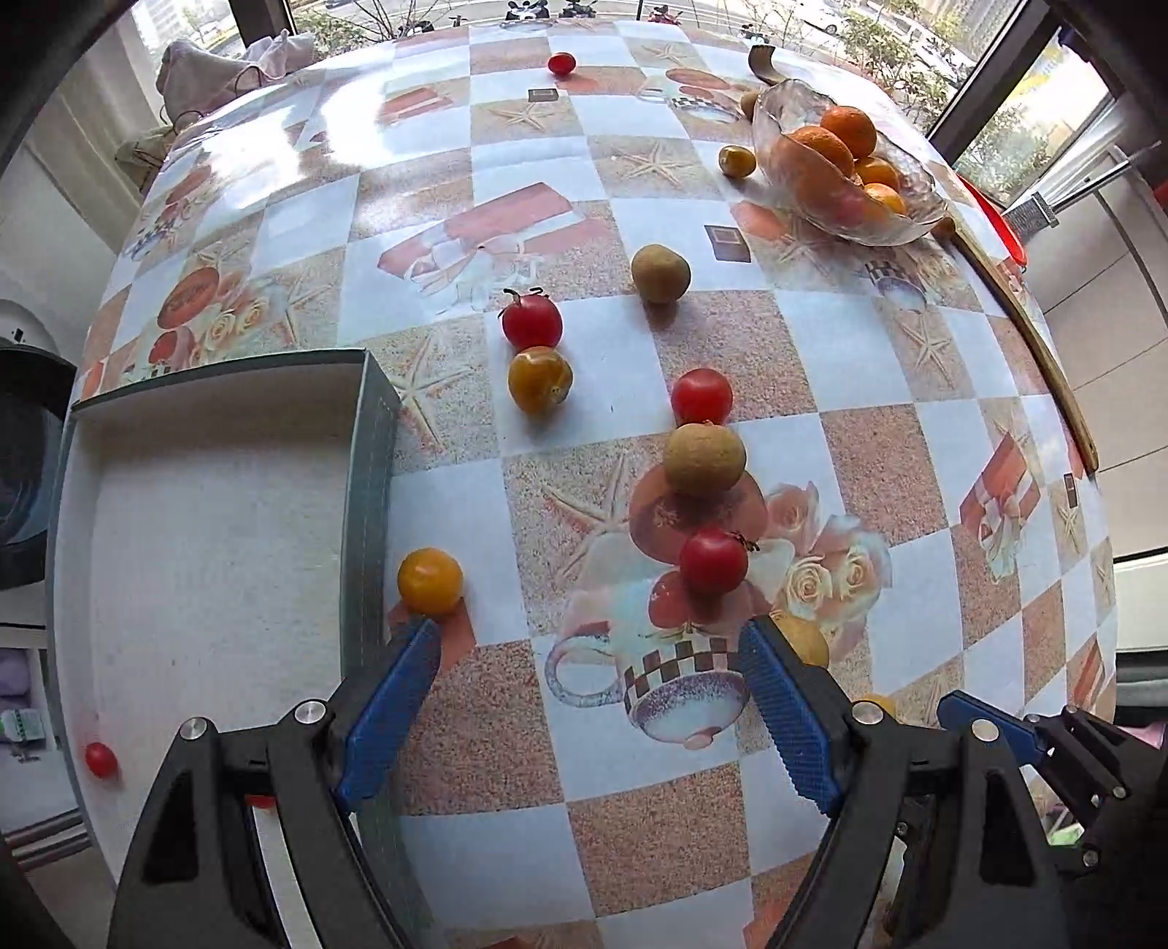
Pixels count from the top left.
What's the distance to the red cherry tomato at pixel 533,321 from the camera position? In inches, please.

6.0 in

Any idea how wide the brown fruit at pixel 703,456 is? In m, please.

0.027 m

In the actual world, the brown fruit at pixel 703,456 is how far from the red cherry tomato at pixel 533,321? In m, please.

0.076 m

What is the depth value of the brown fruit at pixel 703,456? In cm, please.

13.8 cm

